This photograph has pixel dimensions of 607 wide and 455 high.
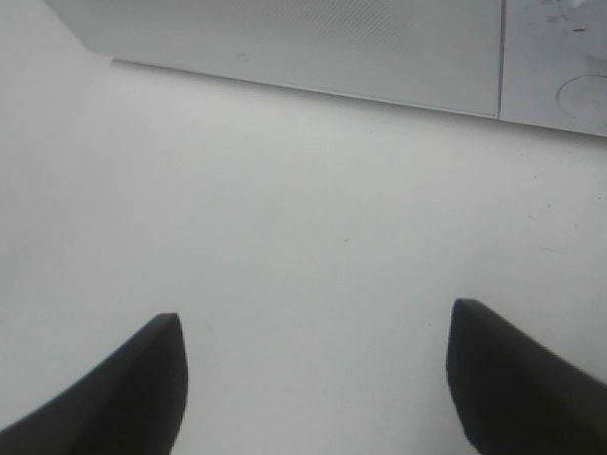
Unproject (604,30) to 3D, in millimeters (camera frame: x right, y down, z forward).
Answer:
(115, -75, 193)

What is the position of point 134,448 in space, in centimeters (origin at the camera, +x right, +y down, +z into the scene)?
(-2.9, 3.8, 8.9)

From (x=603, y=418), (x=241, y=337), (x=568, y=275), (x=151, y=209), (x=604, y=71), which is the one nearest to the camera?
(x=603, y=418)

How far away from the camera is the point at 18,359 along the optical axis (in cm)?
34.1

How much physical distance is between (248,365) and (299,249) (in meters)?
0.07

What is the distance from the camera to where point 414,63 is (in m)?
0.27

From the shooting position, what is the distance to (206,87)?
40.2 centimetres

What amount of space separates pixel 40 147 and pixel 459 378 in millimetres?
426

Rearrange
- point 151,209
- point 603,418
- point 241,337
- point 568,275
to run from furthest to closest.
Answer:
point 151,209, point 241,337, point 568,275, point 603,418

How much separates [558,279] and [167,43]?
0.29 metres

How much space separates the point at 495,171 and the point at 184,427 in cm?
23.0

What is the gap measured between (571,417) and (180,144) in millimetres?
350

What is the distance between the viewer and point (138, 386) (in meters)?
0.09

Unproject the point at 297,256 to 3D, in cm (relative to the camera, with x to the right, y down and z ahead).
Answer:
(-0.3, 1.8, 31.0)

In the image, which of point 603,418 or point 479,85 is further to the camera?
point 479,85

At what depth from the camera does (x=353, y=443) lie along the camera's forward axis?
0.25 m

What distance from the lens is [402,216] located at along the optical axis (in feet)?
0.97

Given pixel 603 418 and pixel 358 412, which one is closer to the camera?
pixel 603 418

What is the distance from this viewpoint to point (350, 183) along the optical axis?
319 mm

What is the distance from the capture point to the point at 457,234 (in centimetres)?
28.3

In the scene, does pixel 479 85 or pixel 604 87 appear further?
pixel 479 85

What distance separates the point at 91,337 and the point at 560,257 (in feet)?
0.93

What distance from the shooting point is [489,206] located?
0.941ft
